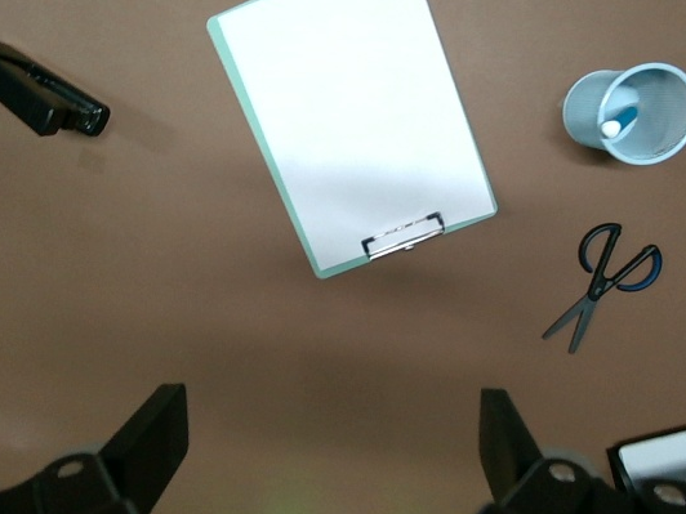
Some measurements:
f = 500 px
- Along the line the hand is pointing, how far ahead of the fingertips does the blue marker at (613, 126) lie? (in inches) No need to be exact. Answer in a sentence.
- The fingertips would draw even with the blue marker at (613, 126) after a forward move of 11in.
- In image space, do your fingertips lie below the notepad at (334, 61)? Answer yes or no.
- Yes.
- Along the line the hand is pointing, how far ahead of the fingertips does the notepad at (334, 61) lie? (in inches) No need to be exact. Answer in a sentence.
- The fingertips would draw even with the notepad at (334, 61) after a forward move of 15in.
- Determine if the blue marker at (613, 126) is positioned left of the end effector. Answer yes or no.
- No
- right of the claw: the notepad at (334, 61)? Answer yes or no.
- No
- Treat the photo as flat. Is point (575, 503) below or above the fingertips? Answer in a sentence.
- In the photo, point (575, 503) is below the fingertips.
